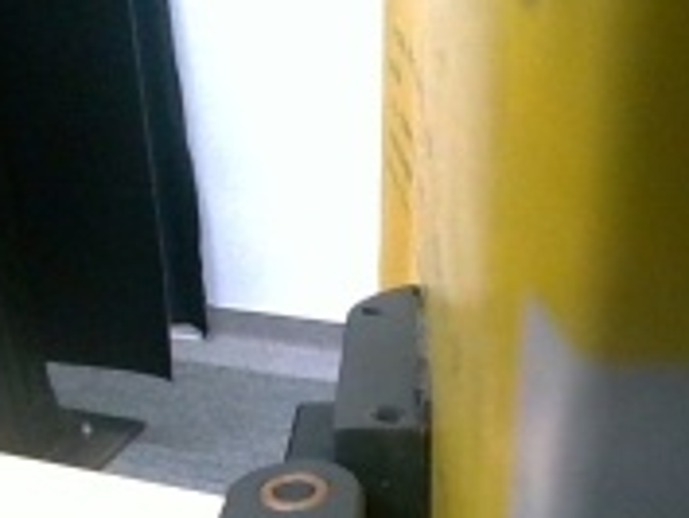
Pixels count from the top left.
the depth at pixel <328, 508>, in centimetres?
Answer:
Estimated at 8.0 centimetres.
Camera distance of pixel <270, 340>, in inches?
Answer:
83.3 inches from the camera.
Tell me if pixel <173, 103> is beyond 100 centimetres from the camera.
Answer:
yes
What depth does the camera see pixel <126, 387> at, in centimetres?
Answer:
It's roughly 198.1 centimetres from the lens.
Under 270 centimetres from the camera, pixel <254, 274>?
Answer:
yes
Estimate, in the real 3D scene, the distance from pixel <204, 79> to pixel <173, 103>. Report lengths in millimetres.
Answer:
It comes to 88 millimetres.
